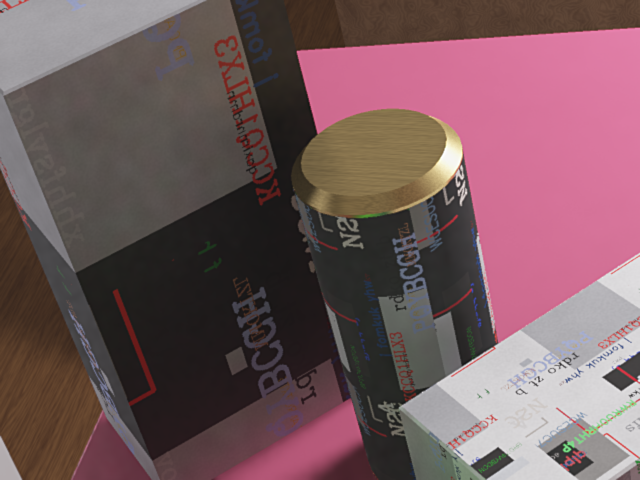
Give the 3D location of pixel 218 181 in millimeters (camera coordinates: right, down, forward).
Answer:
(-33, -19, 471)

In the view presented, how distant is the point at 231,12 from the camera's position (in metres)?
0.444

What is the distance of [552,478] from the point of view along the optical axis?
393mm

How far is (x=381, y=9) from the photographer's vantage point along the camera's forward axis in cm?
141.4

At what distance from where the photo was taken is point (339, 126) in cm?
45.1

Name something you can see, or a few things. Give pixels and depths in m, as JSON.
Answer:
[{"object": "can", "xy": [394, 264], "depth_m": 0.430}]

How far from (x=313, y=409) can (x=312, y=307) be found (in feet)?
0.151

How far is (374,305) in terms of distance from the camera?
44.1cm

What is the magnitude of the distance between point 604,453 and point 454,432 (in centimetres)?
4.4

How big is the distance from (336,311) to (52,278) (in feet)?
0.380

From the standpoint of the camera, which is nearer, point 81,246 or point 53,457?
point 81,246

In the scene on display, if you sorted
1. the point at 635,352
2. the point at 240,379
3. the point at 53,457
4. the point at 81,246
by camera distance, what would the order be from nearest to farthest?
the point at 635,352 < the point at 81,246 < the point at 240,379 < the point at 53,457

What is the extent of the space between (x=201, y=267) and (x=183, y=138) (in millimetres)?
49

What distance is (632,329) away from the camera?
16.99 inches

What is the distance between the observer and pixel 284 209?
49.0 centimetres

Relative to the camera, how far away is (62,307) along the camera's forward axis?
1.726 feet

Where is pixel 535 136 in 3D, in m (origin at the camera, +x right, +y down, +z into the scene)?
(0.098, -0.047, 0.658)
